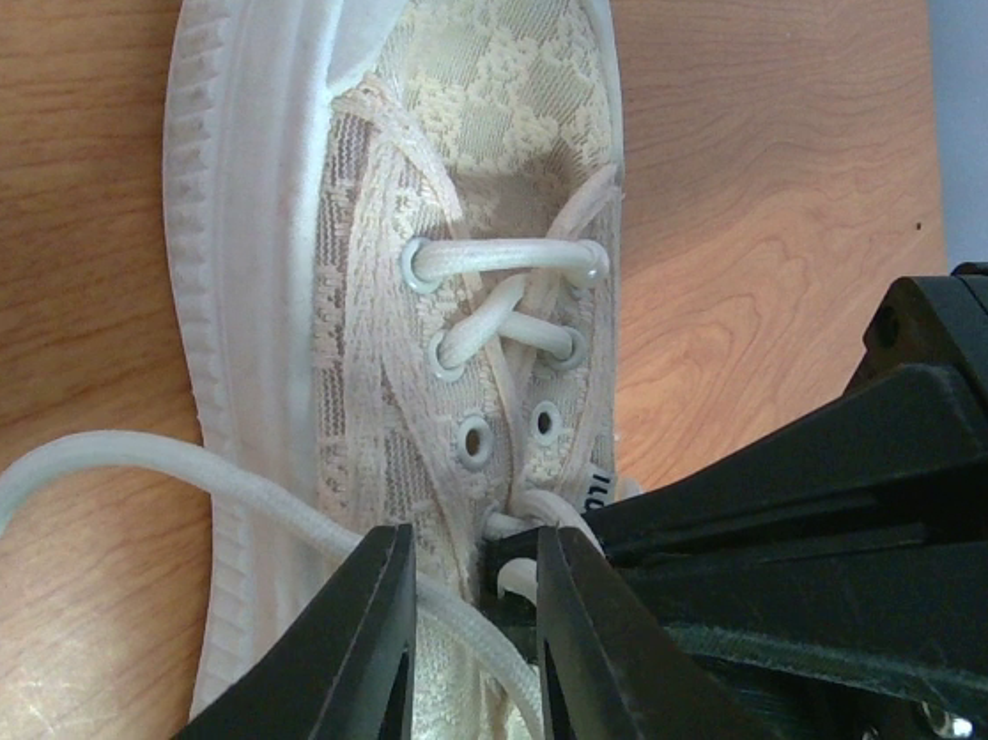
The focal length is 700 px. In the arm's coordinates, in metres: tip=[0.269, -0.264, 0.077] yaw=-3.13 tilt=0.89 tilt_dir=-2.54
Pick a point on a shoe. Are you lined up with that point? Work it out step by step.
Shoe: pixel (480, 123)
Spot straight below the gripper: (418, 548)
Error right in the picture ≈ 0.031 m
Error up in the picture ≈ 0.075 m
Picture right, in the arm's axes = (cos(yaw), sin(yaw)) = (cos(-3.13), sin(-3.13)) = (-1.000, -0.012)
Picture up, in the arm's axes = (-sin(yaw), cos(yaw)) = (0.012, -1.000)
Move = error right · picture right + error up · picture up = 0.031 · (-1.000, -0.012) + 0.075 · (0.012, -1.000) = (-0.030, -0.075) m
New position = tip + move = (0.269, -0.264) + (-0.030, -0.075) = (0.239, -0.339) m
Distance to move = √((-0.030)² + (-0.075)²) = 0.081 m
Lined up (within 0.02 m)? 0.081 ≥ 0.02, so no
